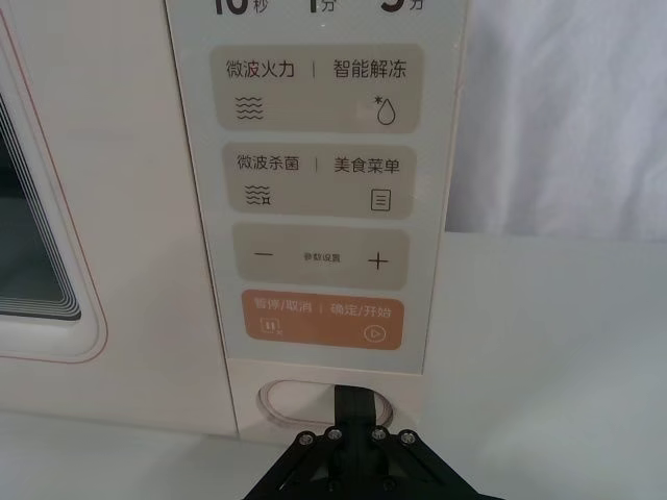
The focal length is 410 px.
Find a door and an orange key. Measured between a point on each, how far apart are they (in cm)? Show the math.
Door: pixel (99, 208), depth ~ 14.2 cm
Orange key: pixel (321, 322), depth ~ 15.1 cm
Offset across the image ~ 8.7 cm
Depth offset = 15.1 - 14.2 = 0.9 cm
Distance = sqrt(offset across the image**2 + depth offset**2) = sqrt(8.7**2 + 0.9**2) = 8.7 cm
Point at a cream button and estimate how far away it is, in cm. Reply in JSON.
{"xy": [297, 400], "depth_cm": 17.4}
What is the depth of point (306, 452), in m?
0.136
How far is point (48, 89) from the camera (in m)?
0.124
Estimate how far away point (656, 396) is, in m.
0.231
